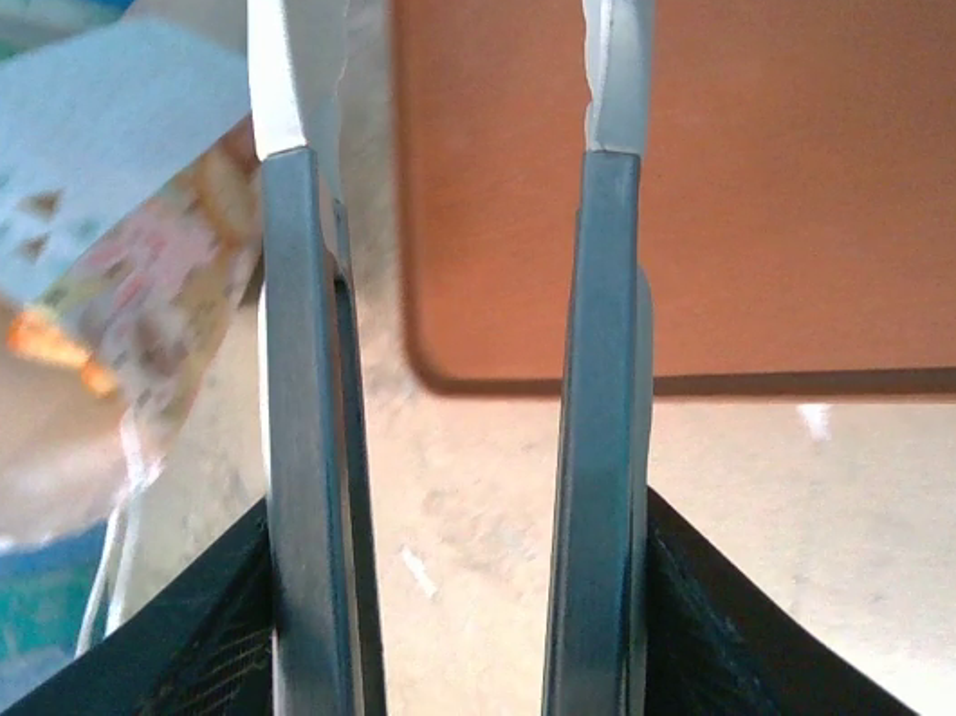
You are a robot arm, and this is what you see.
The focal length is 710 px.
left or right for the brown tray near [836, 175] -> It's right for the brown tray near [836, 175].
How much distance separates the camera from the brown tray near [836, 175]? -> It's about 24.5 centimetres away.
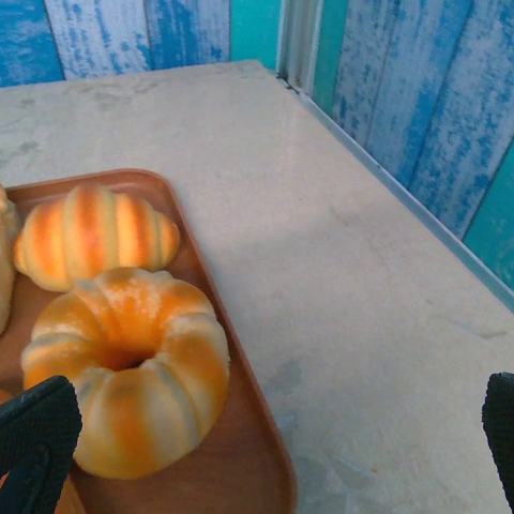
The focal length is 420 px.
left or right for the speckled orange oval loaf near [94, 230] -> It's left for the speckled orange oval loaf near [94, 230].
How much distance separates the camera from the speckled orange oval loaf near [94, 230]? -> It's about 22.0 centimetres away.
